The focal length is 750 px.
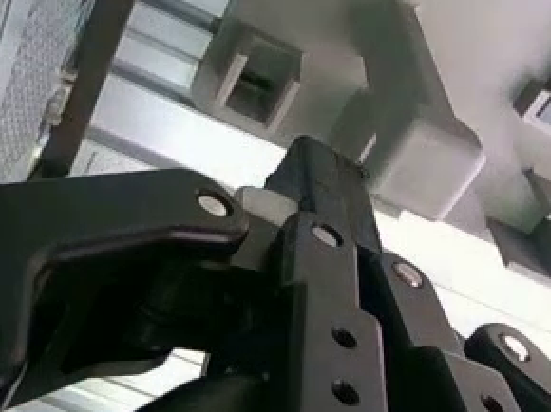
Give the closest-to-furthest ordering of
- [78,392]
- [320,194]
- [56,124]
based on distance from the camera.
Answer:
1. [320,194]
2. [56,124]
3. [78,392]

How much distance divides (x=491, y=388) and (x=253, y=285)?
0.04 metres

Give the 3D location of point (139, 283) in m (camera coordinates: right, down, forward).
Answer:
(-0.019, 0.011, 0.104)

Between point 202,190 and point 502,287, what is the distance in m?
0.35

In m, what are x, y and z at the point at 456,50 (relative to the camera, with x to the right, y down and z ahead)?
(0.084, -0.072, 0.352)

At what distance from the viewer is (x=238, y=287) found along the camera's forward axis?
0.362 ft

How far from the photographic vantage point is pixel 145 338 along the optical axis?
10.6cm

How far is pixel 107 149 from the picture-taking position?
1.282ft

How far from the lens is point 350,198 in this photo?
14.5cm

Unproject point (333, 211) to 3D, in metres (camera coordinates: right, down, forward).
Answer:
(0.010, 0.001, 0.134)

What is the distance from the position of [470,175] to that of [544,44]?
15.1cm

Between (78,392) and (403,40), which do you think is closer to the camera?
(403,40)

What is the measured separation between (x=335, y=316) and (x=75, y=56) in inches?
10.80

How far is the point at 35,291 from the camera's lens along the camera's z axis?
0.270ft

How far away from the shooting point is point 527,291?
42.9cm

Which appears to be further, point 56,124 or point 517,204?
point 517,204

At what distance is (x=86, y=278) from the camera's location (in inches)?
3.71

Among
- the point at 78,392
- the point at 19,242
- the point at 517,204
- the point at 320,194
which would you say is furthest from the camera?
the point at 78,392

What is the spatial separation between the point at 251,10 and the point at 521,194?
16.8cm

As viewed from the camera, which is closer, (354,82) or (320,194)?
(320,194)

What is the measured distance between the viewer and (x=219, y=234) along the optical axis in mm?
107

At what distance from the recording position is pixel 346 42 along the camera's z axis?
353 millimetres

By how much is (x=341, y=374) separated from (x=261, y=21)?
11.19 inches
